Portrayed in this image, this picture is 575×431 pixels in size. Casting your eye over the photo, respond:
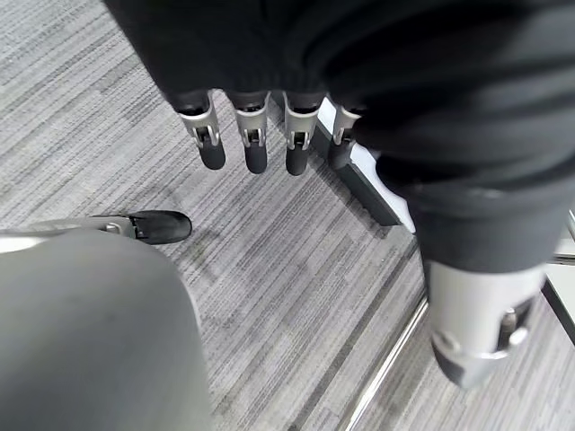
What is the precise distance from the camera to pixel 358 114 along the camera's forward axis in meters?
0.10

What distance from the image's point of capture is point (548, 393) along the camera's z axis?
1.17 m

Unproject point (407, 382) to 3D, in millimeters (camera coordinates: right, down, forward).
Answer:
(329, 447, 834)

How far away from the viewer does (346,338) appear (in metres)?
0.75

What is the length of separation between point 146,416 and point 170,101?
0.14 metres

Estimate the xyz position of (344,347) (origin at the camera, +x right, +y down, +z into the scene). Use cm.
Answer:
(13.0, 30.7, 74.6)

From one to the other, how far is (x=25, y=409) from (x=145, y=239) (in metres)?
0.45

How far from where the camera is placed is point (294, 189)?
0.69 metres

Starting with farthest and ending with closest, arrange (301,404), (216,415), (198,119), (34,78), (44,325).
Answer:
(301,404) > (216,415) > (34,78) > (44,325) > (198,119)

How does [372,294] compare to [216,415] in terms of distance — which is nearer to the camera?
[216,415]

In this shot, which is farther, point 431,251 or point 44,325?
point 44,325

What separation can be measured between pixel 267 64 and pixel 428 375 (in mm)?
1026

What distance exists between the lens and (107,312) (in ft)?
0.52

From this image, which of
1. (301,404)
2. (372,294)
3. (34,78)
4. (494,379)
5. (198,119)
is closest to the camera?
(198,119)

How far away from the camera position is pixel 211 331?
1.984 ft

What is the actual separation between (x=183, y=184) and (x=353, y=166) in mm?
359

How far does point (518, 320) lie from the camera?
2.68 inches

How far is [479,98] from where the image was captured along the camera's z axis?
0.04m

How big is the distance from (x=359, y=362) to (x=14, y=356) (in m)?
0.77

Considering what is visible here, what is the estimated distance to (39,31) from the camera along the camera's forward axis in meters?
0.49

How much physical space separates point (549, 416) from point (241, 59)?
1749 millimetres

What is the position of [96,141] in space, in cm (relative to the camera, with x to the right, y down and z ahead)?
(-37.3, -16.9, 52.8)
